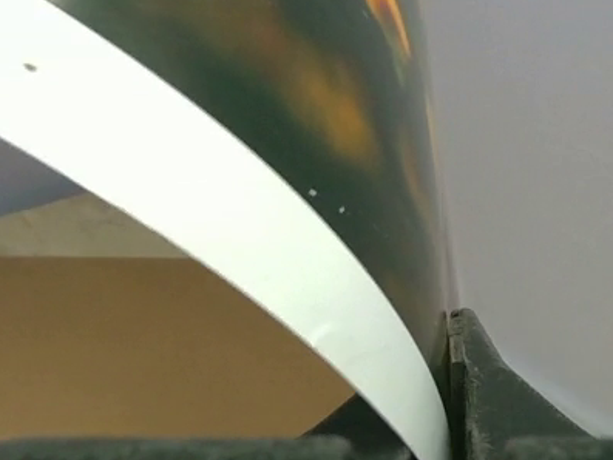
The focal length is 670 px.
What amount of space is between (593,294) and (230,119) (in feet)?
1.842

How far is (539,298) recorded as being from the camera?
613mm

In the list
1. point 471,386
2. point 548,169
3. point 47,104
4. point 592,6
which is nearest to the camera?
point 47,104

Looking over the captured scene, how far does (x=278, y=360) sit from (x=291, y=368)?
14mm

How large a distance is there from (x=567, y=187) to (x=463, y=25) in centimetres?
17.3

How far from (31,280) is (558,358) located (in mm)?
496

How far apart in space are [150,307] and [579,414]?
421mm

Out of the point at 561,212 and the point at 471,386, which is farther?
the point at 561,212

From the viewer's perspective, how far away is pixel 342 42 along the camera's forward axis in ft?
0.321

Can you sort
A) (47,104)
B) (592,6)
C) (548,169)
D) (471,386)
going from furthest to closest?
(548,169) → (592,6) → (471,386) → (47,104)

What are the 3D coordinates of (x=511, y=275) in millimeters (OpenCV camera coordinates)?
(199, 44, 629)

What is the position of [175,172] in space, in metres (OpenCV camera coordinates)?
(-0.013, -0.006, 0.075)

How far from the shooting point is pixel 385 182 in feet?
0.320

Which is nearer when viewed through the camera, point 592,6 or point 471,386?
point 471,386

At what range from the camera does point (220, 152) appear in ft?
0.257

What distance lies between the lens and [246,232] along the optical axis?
0.254ft

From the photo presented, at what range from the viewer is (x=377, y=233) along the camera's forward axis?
0.092 metres

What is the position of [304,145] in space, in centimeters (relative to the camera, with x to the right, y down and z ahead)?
(0.0, -1.0, 8.6)

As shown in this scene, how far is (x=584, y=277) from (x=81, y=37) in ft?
1.872

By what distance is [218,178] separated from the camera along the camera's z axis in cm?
7.7

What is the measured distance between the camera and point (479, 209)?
25.00 inches

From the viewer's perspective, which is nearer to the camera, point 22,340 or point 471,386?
point 471,386

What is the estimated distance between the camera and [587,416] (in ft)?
2.003
